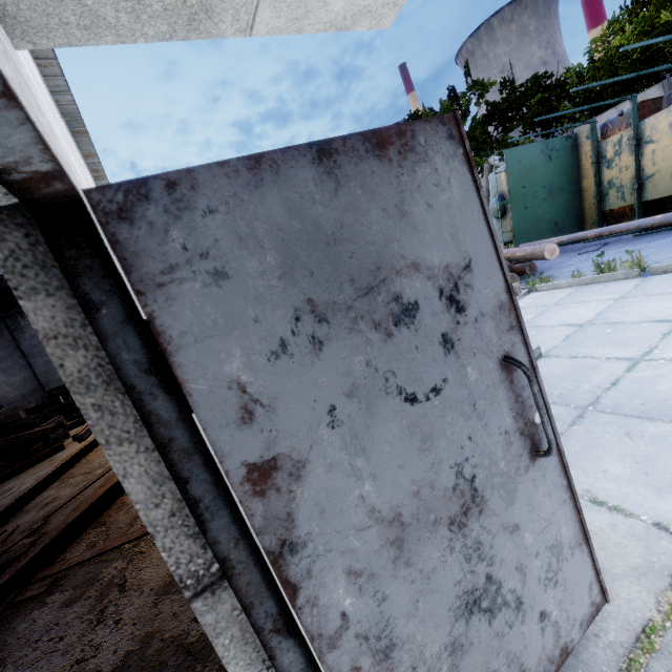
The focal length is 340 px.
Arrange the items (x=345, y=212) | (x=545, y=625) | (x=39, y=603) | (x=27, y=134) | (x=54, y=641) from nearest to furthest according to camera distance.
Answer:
1. (x=27, y=134)
2. (x=345, y=212)
3. (x=545, y=625)
4. (x=54, y=641)
5. (x=39, y=603)

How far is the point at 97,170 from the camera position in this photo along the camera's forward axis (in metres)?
10.9

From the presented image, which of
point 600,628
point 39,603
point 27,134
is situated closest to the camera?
point 27,134

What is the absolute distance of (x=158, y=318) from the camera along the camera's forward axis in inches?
30.2

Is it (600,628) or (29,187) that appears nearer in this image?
(29,187)

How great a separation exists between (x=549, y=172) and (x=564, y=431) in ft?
38.5

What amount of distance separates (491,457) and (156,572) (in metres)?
3.23

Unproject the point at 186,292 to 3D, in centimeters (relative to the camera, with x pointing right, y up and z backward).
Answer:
(-35, 10, -79)

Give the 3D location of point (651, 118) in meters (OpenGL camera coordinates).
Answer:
(7.89, 5.45, -8.40)

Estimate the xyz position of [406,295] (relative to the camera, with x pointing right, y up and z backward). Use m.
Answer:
(0.23, 0.13, -1.07)

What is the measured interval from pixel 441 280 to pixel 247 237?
65 centimetres

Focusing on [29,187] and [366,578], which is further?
[366,578]

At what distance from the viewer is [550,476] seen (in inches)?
53.7

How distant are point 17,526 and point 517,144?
2757cm

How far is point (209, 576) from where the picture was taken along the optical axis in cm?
87

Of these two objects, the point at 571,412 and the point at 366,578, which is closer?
the point at 366,578

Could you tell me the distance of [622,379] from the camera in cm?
318

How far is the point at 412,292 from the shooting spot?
1079mm

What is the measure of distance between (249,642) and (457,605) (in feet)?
2.26

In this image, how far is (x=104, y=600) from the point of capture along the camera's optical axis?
290 centimetres

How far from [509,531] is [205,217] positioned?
147 cm

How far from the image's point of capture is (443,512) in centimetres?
112

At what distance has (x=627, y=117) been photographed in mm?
9320
